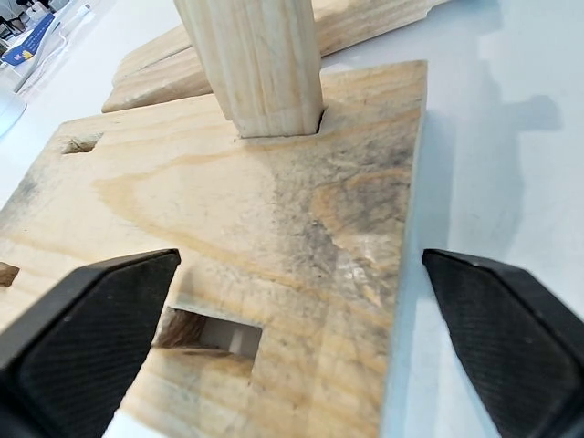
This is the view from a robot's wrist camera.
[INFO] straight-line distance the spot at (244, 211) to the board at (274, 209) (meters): 0.012
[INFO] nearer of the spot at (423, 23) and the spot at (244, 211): spot at (244, 211)
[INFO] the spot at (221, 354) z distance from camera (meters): 0.095
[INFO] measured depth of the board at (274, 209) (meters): 0.100
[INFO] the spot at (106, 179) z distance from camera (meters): 0.141
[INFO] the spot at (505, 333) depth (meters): 0.062
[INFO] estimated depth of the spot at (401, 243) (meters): 0.086
